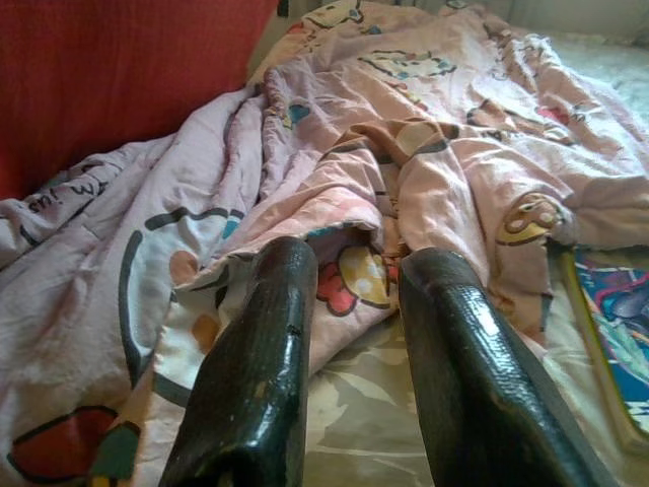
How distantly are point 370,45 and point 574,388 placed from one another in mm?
849

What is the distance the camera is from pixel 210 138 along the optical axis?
47.7cm

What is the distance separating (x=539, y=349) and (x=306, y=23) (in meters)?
1.008

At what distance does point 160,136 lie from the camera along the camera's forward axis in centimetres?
50.9

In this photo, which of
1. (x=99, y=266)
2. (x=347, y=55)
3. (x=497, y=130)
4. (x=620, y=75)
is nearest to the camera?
(x=99, y=266)

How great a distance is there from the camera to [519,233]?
36.0cm

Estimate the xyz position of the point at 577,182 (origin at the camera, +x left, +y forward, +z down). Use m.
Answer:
(-0.286, 0.455, -0.069)

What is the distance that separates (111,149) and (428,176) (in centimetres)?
33.6

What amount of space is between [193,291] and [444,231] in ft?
0.731

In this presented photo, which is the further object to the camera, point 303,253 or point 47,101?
point 47,101

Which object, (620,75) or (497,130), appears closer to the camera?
(497,130)

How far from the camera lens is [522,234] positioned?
1.173 ft

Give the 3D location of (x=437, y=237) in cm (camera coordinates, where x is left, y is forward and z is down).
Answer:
(-10.2, 36.7, -0.5)

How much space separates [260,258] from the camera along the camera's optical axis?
0.319 feet

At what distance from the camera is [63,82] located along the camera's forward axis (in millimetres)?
328

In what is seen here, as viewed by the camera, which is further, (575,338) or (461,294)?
(575,338)

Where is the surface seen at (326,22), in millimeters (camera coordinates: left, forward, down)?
(-8, 1060, -575)

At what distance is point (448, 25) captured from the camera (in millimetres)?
1039

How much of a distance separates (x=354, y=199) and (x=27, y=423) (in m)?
0.283

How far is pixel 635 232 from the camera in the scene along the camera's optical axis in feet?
1.518

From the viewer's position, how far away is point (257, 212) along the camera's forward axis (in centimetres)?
39.9

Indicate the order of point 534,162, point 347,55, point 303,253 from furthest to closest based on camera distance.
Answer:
1. point 347,55
2. point 534,162
3. point 303,253

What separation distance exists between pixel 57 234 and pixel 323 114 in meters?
0.441
